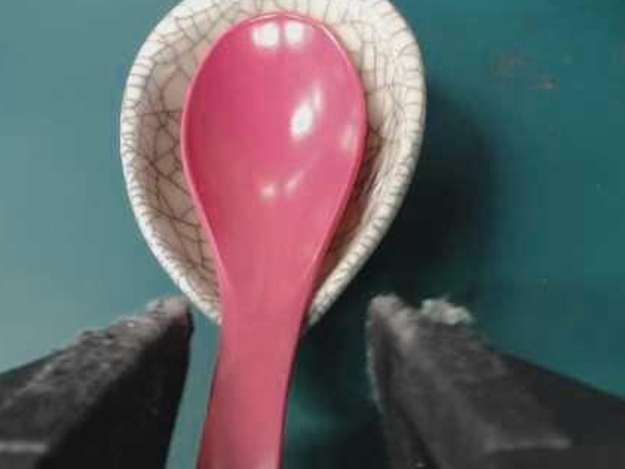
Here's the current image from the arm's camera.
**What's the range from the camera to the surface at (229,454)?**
17 cm

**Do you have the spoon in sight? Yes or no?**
yes

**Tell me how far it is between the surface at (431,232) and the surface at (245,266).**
4 cm

